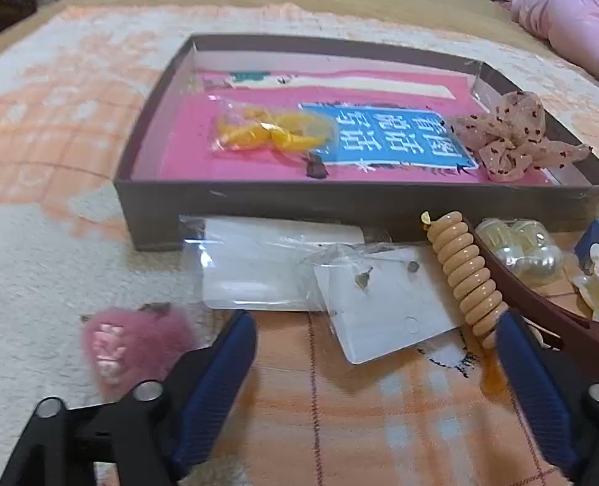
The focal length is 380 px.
Operator: From this vantage point, how far off is the blanket near x=406, y=475?
A: 20.2 cm
B: 10.3 cm
Robot: B
Operator: Range to the maroon hair clip near x=553, y=321?
A: 21.8 cm
B: 12.1 cm
C: 3.8 cm
D: 6.8 cm
Robot: B
Operator: The pink plush charm near x=135, y=339 is how far from the camera?
A: 46.2 cm
B: 21.8 cm
C: 10.3 cm
Robot: C
Operator: does the white earring card near x=393, y=315 sit further than 7 cm away from the lens
A: Yes
B: No
Robot: A
Operator: Based on this photo, what's the distance between the white earring card near x=393, y=315 and the dotted fabric bow near x=516, y=133?
A: 29.5 cm
B: 19.6 cm
Robot: B
Operator: Let me know the depth of the shallow brown box near x=276, y=198.
A: 6.1 cm
B: 9.8 cm
C: 15.6 cm
Robot: C
